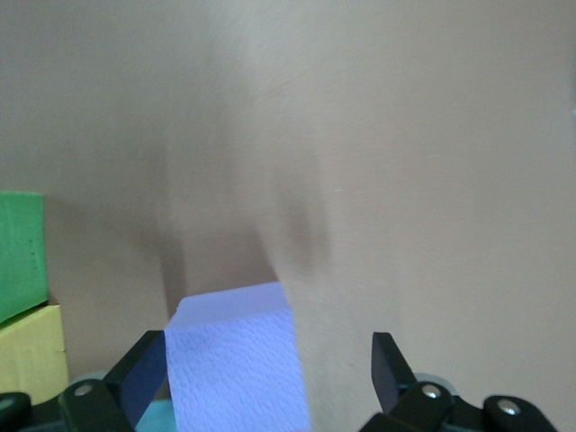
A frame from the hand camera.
If the yellow block near (31, 355) had to be moved to sit on the centre marker, should it go right or left?
A. right B. left
-> A.
With a gradient filter shading the lower part of the frame, which of the yellow block near (31, 355) or the green block near (19, 257) receives heavier shading?
A. the yellow block B. the green block
-> A.
